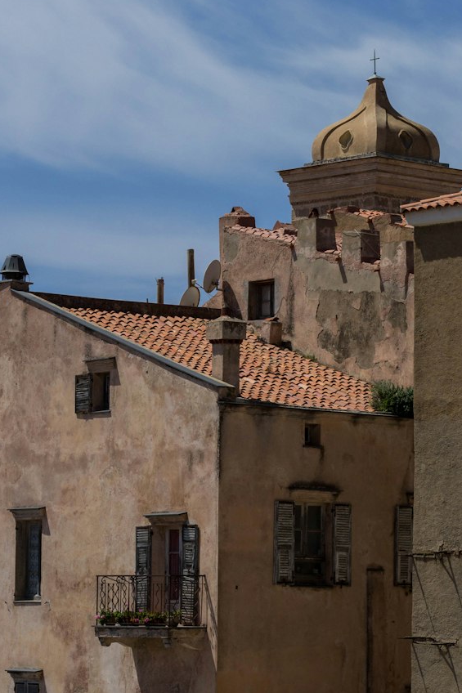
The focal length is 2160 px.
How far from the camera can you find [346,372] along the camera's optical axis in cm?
4014

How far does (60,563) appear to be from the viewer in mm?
37988

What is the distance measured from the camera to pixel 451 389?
104 ft

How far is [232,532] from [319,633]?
8.34 ft

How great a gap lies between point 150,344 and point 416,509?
8042 mm

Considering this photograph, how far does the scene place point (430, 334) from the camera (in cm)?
3193

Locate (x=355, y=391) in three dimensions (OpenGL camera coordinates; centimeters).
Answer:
(223, -82, -3880)

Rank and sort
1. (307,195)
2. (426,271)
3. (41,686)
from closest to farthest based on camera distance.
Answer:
(426,271)
(41,686)
(307,195)

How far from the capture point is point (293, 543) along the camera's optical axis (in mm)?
35794

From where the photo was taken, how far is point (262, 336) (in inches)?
1652

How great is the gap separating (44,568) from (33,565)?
0.62 m

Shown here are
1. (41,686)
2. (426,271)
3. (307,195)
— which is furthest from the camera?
(307,195)

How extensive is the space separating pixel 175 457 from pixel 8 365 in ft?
17.5

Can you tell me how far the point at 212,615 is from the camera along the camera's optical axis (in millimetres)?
34671

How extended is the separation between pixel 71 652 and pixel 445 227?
35.3 feet

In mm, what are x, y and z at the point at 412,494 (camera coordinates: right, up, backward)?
(3192, -2594, -38009)

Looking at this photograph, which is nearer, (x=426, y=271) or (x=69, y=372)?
(x=426, y=271)

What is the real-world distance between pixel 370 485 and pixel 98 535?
476 centimetres

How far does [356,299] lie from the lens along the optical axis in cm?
4011

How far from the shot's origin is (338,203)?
52.4 metres

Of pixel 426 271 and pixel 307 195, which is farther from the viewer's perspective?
pixel 307 195

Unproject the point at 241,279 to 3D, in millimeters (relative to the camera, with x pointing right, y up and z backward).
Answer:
(212, 1347, -43109)
